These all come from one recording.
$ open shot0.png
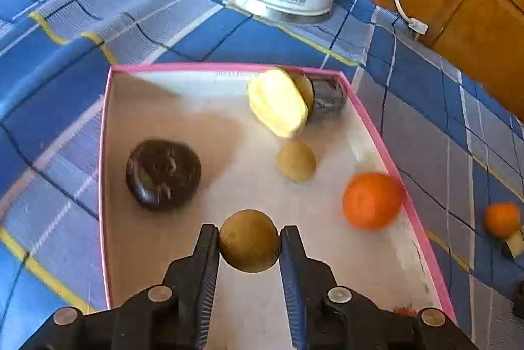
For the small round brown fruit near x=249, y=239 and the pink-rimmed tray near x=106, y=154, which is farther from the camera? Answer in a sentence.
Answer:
Out of the small round brown fruit near x=249, y=239 and the pink-rimmed tray near x=106, y=154, the one further from the camera is the pink-rimmed tray.
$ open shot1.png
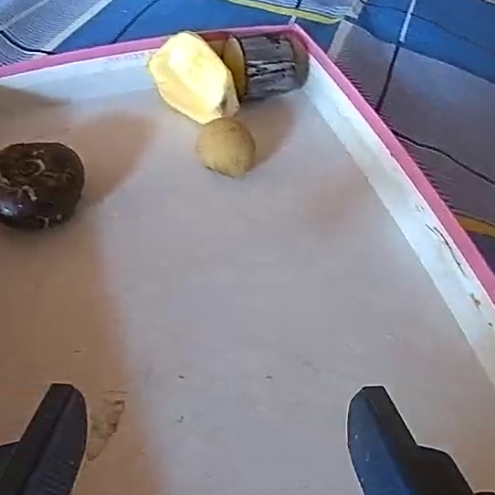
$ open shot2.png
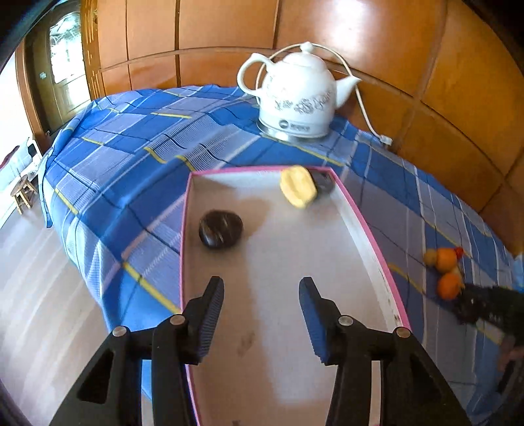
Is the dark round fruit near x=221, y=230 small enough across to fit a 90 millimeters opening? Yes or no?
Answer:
Yes
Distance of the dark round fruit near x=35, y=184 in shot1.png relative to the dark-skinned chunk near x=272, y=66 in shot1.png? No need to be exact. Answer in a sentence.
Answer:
The estimated distance from the dark round fruit near x=35, y=184 in shot1.png to the dark-skinned chunk near x=272, y=66 in shot1.png is 134 millimeters.
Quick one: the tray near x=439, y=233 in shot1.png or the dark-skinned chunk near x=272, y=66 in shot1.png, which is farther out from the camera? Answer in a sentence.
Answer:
Of the dark-skinned chunk near x=272, y=66 in shot1.png and the tray near x=439, y=233 in shot1.png, the camera is farther from the dark-skinned chunk.
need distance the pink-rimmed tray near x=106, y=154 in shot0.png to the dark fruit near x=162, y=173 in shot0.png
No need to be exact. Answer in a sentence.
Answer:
As the crow flies, the pink-rimmed tray near x=106, y=154 in shot0.png to the dark fruit near x=162, y=173 in shot0.png is 35 millimeters.
